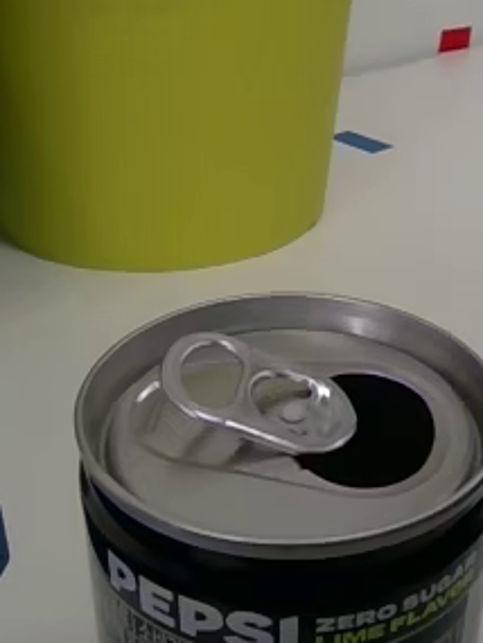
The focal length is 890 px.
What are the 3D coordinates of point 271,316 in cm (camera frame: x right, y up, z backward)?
(0.5, 0.1, -12.8)

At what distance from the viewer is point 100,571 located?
10.6 cm

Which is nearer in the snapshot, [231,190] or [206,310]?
[206,310]

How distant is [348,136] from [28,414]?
1.008 ft

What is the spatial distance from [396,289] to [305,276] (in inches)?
1.51

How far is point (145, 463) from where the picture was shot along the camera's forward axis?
0.103 m

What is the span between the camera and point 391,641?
97mm

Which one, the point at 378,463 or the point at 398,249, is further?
the point at 398,249

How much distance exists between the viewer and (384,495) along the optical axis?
96mm

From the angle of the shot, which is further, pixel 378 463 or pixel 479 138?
pixel 479 138

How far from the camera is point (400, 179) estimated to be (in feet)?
1.524

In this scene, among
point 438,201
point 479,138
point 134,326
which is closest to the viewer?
point 134,326

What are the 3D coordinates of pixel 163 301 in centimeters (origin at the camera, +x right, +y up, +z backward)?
(-3.0, 0.8, -35.2)

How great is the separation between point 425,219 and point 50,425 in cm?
21.5

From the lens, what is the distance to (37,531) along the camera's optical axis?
0.790 feet

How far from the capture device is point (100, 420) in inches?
4.32

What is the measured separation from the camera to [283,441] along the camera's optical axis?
105 millimetres

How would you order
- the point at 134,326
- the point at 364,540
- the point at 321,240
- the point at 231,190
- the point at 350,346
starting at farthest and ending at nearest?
the point at 321,240 → the point at 231,190 → the point at 134,326 → the point at 350,346 → the point at 364,540

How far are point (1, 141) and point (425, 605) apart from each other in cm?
30.8

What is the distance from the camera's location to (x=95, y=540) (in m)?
0.104

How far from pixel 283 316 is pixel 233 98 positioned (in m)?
0.227

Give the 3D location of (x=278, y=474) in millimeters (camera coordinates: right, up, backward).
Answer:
(4, -17, -100)

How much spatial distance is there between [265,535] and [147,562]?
0.014m
